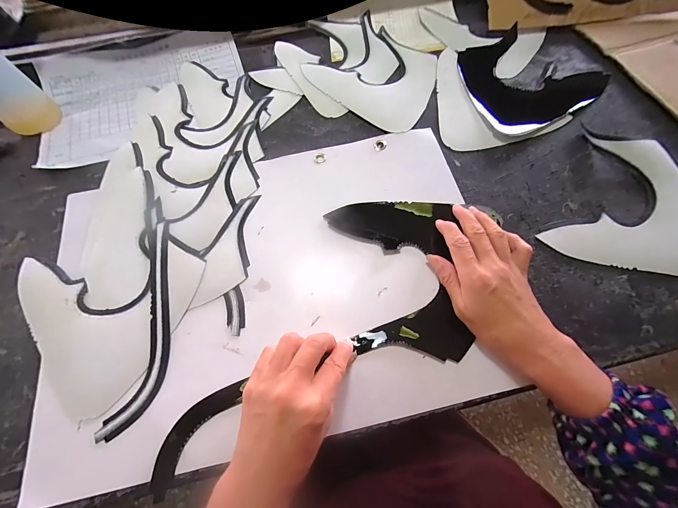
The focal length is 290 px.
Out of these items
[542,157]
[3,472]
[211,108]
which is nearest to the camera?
[3,472]

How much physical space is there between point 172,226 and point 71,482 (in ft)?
0.796

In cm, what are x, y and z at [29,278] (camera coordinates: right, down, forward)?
(-33.6, 2.7, 31.5)

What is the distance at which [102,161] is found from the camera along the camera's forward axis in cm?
37.3

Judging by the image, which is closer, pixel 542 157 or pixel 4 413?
pixel 4 413

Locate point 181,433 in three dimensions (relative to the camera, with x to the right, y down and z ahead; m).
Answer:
(-0.140, 0.160, 0.258)

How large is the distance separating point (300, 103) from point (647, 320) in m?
0.478

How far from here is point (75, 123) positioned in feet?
1.341

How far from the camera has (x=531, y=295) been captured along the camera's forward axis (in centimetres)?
27.2

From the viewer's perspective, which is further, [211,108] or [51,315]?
[211,108]

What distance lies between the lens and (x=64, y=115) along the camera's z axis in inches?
16.46

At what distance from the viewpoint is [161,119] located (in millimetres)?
402

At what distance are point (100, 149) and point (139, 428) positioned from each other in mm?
350

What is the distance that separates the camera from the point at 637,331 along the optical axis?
0.285 meters

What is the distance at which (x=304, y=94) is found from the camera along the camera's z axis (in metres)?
0.422

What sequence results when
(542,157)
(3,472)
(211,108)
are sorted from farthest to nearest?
1. (211,108)
2. (542,157)
3. (3,472)

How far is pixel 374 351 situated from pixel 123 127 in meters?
0.446

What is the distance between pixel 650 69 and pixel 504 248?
0.407 m

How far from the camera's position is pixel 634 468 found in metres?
0.214

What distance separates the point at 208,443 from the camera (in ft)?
0.841

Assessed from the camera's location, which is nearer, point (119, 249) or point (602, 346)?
point (602, 346)

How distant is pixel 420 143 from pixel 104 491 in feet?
1.570

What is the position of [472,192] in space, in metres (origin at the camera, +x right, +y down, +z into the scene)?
(0.159, -0.074, 0.347)
